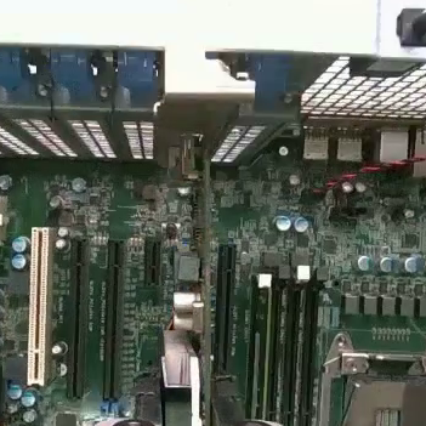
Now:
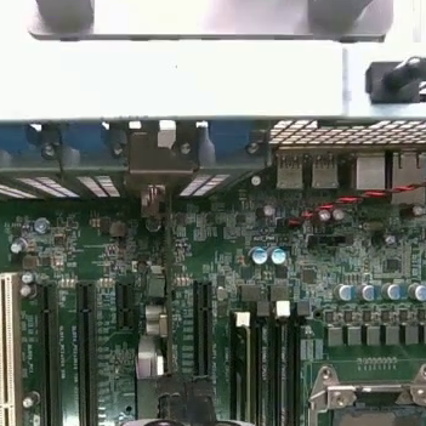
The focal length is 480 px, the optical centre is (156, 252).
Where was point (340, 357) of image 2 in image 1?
[355, 326]
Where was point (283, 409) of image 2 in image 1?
[298, 372]
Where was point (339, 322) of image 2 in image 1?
[356, 292]
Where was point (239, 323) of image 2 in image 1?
[261, 284]
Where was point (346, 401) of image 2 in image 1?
[359, 367]
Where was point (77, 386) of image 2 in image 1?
[103, 338]
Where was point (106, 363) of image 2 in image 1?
[131, 318]
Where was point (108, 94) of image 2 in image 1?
[169, 26]
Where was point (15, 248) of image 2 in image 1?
[53, 204]
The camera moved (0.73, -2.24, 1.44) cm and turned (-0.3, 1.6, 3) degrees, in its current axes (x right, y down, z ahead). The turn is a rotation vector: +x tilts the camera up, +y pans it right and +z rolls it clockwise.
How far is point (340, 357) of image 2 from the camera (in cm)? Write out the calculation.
Match in image 1: (355, 326)
Lens distortion: small
Without the rotation = (355, 326) rotated by (0.3, -1.6, -3) degrees = (343, 313)
Disparity in y = 313 − 357 = -44 px
Pixels from centre = 313 − 252 = 61 px
Depth = (focal length × move down − pixels from centre × move ahead) / disparity = (480 × (-2.24) − 61 × 1.44) / (-44) = (-1075.2 − 87.84) / (-44) = -1163.04 / (-44) = 26.4 cm
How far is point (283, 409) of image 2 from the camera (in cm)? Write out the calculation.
Match in image 1: (298, 372)
Lens distortion: small
Without the rotation = (298, 372) rotated by (0.3, -1.6, -3) degrees = (289, 361)
Disparity in y = 361 − 409 = -48 px
Pixels from centre = 361 − 252 = 109 px
Depth = (focal length × move down − pixels from centre × move ahead) / disparity = (480 × (-2.24) − 109 × 1.44) / (-48) = (-1075.2 − 156.96) / (-48) = -1232.16 / (-48) = 25.7 cm
